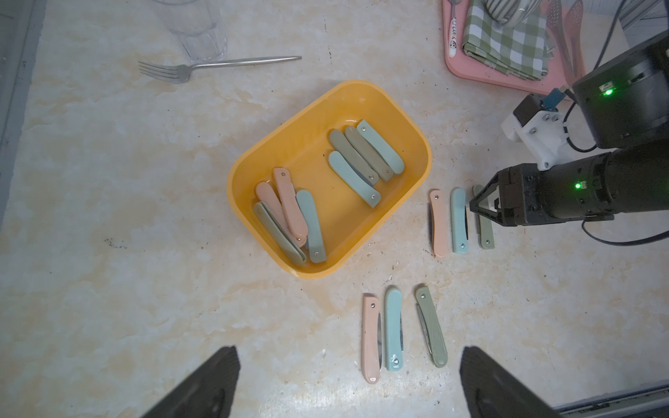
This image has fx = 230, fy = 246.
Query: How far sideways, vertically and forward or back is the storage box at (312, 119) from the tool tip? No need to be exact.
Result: left: 38 mm / up: 55 mm / forward: 277 mm
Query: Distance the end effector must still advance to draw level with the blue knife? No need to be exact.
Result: around 255 mm
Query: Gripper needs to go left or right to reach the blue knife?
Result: right
